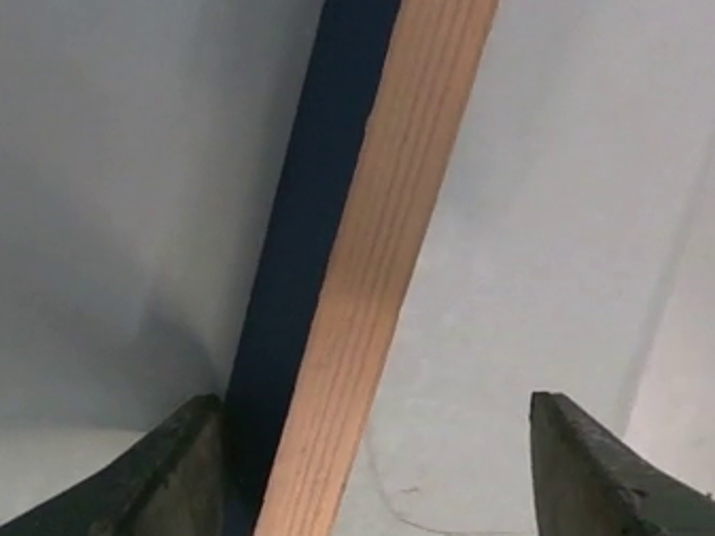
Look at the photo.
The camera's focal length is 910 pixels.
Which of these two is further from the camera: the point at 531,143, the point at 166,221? point at 531,143
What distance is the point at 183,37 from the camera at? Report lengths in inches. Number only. 4.7
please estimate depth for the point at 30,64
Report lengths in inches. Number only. 4.4
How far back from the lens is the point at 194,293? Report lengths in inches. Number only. 5.5
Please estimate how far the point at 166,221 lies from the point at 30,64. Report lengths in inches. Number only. 1.1
